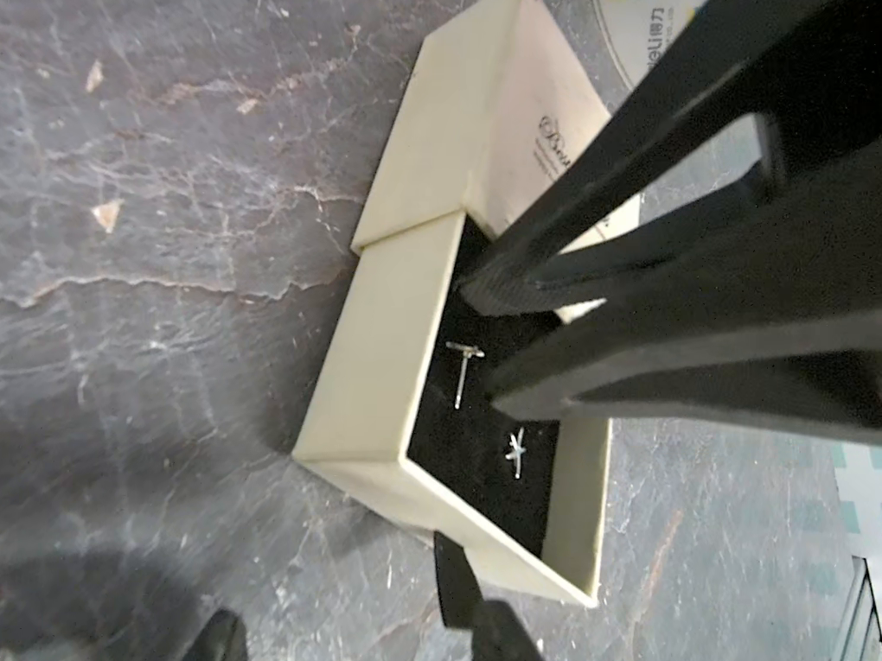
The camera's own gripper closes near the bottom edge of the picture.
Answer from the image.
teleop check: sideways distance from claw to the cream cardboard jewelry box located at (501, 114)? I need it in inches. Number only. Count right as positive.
1.3
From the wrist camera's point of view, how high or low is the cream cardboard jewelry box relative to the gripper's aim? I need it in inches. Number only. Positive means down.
-2.6
